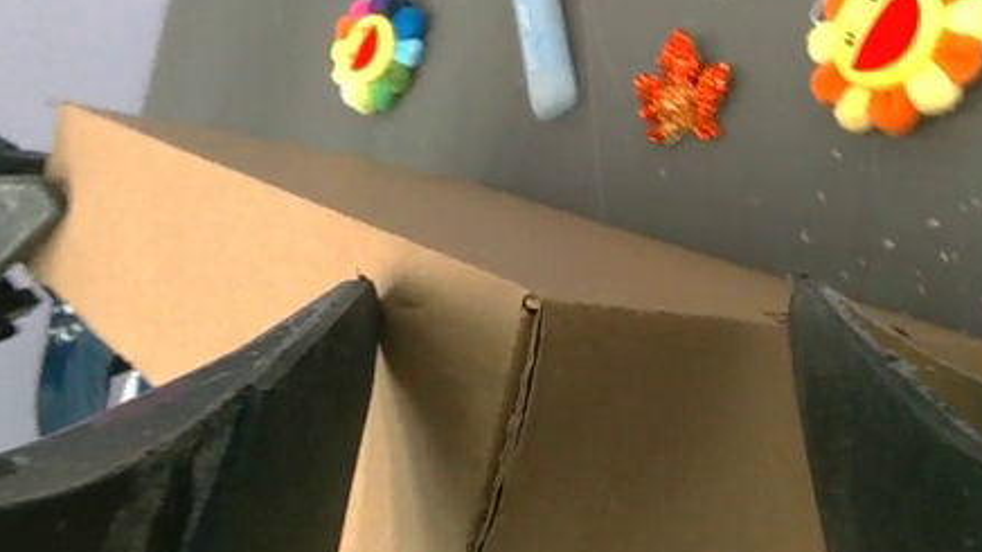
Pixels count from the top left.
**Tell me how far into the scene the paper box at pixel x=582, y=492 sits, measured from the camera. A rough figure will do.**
131 mm

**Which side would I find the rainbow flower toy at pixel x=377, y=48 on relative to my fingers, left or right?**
left

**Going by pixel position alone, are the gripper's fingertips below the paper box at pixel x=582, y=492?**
no

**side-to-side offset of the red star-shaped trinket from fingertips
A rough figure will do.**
right 33 mm

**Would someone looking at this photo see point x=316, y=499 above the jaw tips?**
no

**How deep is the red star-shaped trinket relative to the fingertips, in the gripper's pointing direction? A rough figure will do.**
166 mm

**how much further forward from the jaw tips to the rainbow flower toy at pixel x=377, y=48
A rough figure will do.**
296 mm

